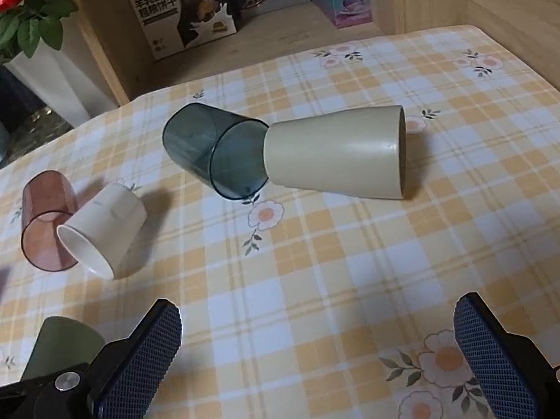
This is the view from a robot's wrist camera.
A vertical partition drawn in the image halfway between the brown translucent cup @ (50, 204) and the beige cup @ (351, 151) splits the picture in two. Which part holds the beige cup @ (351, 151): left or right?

Right.

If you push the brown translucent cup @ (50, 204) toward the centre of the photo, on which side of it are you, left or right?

Left.

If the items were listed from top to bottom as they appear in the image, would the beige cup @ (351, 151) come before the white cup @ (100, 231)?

Yes.

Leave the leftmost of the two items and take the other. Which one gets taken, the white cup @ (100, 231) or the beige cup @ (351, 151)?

The beige cup.

